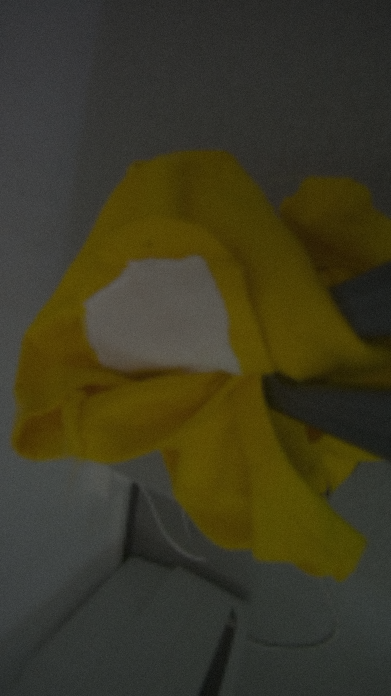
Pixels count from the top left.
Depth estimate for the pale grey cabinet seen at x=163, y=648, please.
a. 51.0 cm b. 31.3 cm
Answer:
a
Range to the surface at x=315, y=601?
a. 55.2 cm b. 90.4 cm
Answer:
a
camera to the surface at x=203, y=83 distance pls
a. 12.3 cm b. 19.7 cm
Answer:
b
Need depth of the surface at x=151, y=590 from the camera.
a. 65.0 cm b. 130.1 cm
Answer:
a
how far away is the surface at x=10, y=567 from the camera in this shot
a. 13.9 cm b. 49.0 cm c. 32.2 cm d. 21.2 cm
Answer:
b
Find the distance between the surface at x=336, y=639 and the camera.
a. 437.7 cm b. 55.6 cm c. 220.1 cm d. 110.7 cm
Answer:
b
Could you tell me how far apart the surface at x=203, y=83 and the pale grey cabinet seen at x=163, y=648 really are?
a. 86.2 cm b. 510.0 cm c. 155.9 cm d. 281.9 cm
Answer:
a
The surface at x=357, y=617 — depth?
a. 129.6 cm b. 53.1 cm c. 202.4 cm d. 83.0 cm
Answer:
b
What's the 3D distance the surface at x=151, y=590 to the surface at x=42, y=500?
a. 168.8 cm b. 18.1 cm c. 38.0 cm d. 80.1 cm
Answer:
c
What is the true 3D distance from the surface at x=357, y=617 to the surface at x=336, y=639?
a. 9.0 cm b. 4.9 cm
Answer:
a
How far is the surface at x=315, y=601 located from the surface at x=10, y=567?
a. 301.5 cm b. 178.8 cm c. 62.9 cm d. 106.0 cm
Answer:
c
